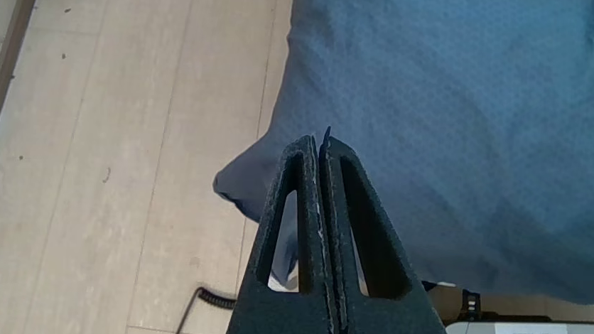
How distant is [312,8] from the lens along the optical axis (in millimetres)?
440

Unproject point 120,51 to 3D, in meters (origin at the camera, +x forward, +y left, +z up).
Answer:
(1.033, 0.408, 0.264)

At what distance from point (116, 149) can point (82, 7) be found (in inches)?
14.50

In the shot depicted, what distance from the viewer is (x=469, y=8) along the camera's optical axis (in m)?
0.402

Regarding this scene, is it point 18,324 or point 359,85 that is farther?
point 18,324

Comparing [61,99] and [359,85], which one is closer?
[359,85]

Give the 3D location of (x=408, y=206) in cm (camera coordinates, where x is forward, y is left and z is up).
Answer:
(40.7, -9.6, -3.5)

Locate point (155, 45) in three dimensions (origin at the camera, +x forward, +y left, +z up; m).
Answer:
(1.029, 0.324, 0.275)

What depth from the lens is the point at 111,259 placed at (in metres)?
0.933

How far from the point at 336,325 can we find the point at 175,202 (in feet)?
2.981

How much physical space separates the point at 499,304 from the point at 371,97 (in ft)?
2.190

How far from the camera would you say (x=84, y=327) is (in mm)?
908

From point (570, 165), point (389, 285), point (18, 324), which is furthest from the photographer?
point (18, 324)

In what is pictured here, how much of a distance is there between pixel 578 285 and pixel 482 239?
0.410 ft

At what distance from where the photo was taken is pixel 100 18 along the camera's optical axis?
41.46 inches

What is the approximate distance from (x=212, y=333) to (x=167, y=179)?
32.7 centimetres

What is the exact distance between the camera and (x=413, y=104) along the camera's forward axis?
1.273ft

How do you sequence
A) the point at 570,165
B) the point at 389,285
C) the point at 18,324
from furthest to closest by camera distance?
the point at 18,324 → the point at 570,165 → the point at 389,285

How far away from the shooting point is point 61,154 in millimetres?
992

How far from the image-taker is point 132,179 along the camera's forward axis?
38.03 inches

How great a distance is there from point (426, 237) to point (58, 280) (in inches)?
32.23

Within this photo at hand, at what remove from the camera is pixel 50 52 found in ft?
3.425

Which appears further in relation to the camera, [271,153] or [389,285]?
[271,153]
